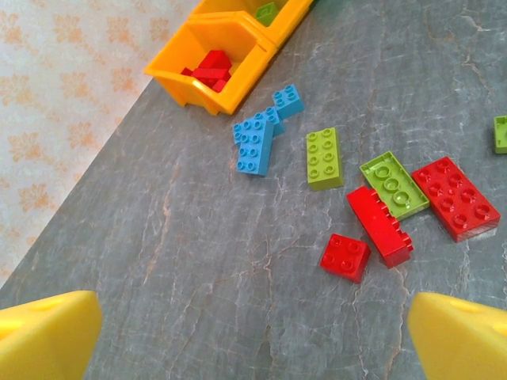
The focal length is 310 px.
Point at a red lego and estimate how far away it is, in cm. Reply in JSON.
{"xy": [465, 213], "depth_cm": 23.3}
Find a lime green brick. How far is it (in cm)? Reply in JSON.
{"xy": [388, 177], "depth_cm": 28.5}
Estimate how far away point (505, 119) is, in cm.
25.8
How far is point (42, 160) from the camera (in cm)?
56.7
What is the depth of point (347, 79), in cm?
38.4
